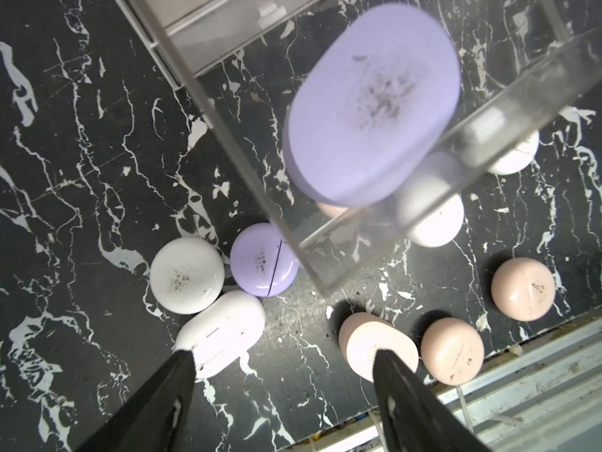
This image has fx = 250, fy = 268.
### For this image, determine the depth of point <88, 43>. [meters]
About 0.164 m

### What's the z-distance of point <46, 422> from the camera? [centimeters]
About 17.2 cm

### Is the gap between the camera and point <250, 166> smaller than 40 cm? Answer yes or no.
Yes

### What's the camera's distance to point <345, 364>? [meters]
About 0.214 m

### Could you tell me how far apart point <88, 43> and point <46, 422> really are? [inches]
About 10.0 in

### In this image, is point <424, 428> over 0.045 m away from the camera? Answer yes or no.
Yes

